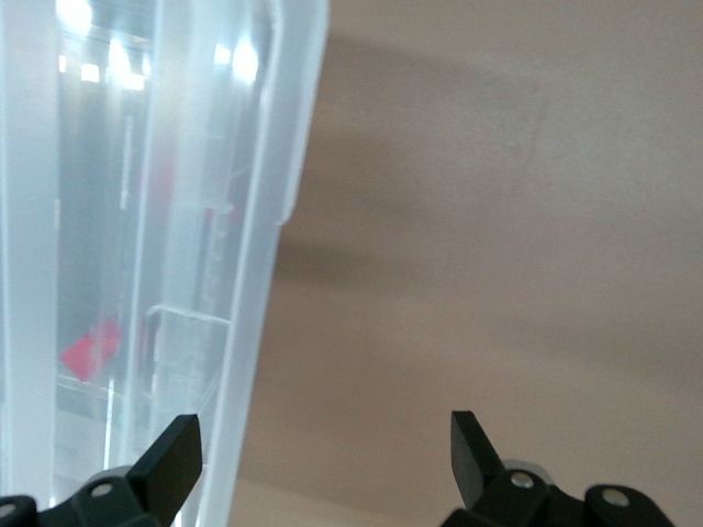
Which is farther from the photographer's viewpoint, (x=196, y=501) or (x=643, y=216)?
(x=643, y=216)

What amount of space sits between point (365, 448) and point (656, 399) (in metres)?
0.261

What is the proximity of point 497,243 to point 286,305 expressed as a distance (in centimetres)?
18.5

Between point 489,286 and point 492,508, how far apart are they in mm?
272

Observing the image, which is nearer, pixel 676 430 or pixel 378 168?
pixel 378 168

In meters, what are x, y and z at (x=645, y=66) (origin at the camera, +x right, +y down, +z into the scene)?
(0.205, -0.140, 0.296)

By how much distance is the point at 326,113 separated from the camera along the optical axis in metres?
0.326

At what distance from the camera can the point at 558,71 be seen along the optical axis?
302 mm

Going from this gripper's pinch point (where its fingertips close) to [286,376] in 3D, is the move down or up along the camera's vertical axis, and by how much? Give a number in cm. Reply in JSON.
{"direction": "down", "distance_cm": 4.3}

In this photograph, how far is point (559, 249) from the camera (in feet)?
1.105

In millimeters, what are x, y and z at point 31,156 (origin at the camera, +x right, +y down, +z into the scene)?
(-223, -75, 290)

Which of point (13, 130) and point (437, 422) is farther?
point (437, 422)

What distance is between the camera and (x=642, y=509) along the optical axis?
0.091m

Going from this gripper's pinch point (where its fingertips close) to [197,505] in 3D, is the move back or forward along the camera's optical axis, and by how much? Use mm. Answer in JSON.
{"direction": "forward", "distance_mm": 70}

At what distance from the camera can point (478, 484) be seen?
0.380ft

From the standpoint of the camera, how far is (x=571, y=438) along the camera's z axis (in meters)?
0.382

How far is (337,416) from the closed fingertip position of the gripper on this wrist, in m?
0.250

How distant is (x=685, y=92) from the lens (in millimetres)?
298

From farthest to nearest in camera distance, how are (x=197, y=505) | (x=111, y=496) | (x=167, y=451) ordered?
(x=197, y=505)
(x=167, y=451)
(x=111, y=496)

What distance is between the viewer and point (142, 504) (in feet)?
0.365

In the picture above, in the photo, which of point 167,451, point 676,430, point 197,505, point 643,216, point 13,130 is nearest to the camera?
point 167,451

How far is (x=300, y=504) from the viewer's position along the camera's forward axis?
0.435 meters

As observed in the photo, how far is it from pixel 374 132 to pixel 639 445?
1.181 feet

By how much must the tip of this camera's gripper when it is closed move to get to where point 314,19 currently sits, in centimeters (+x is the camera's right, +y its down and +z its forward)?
(-0.5, -15.9, 0.6)

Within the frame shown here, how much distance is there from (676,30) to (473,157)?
155mm

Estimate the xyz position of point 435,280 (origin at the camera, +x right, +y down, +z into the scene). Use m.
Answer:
(0.067, 0.013, 0.354)

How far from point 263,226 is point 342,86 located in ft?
0.575
